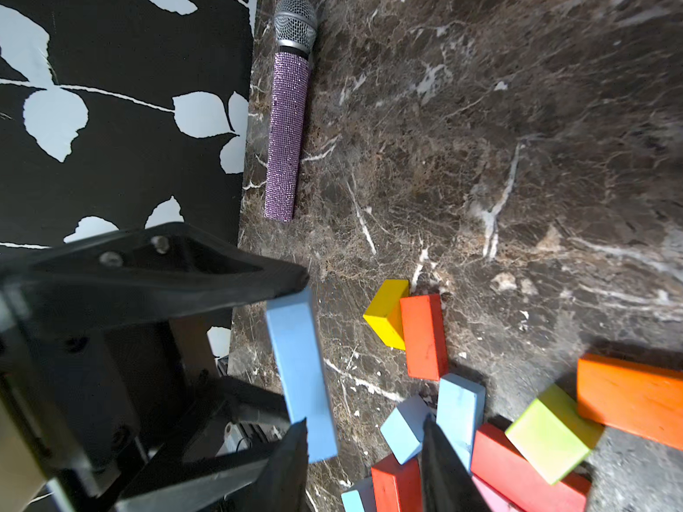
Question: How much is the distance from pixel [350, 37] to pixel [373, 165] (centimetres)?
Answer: 13.6 cm

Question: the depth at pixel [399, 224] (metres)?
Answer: 0.263 m

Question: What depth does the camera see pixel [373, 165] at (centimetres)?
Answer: 28.9 cm

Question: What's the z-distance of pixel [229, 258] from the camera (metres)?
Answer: 0.124 m

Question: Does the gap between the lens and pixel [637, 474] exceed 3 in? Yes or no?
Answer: yes

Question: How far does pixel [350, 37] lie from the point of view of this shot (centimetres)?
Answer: 31.6 cm

